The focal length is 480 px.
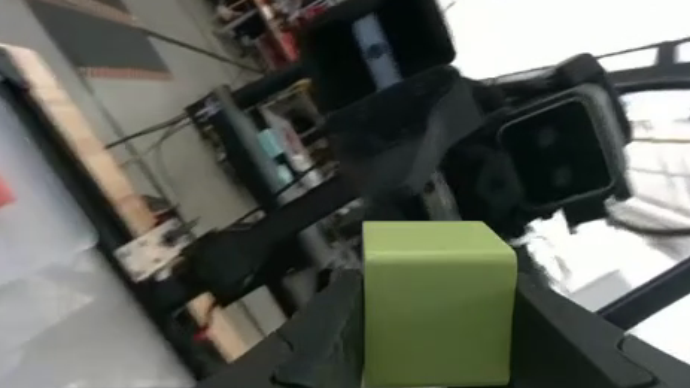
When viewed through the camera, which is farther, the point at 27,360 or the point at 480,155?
the point at 27,360

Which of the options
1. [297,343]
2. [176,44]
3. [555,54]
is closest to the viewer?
[297,343]

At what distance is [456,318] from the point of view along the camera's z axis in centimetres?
9.2

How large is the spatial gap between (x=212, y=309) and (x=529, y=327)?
2.383 feet

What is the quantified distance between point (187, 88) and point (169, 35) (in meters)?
0.60

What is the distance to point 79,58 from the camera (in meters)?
2.73

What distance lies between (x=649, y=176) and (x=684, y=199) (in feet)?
1.18

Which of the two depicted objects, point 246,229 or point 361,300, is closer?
point 361,300

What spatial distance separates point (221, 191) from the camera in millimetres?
3563

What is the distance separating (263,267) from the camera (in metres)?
1.03

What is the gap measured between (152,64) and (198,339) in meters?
3.35

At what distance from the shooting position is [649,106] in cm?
326.4

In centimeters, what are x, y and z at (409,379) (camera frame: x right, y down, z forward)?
(1.3, 3.8, 9.6)

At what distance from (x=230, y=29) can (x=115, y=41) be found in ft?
8.29

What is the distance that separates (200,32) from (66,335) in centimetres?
515.7

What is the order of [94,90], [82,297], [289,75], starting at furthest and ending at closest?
1. [94,90]
2. [289,75]
3. [82,297]

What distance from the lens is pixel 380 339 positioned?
0.10 m

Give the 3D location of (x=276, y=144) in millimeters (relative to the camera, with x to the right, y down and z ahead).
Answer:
(-153, -113, 1125)

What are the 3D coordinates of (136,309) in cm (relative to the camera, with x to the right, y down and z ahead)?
(-26.5, 14.8, 63.9)

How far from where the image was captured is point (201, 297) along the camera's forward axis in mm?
746

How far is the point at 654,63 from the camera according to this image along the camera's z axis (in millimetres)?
1831

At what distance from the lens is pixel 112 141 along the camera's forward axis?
2583 mm

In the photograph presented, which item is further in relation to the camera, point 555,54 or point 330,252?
point 555,54
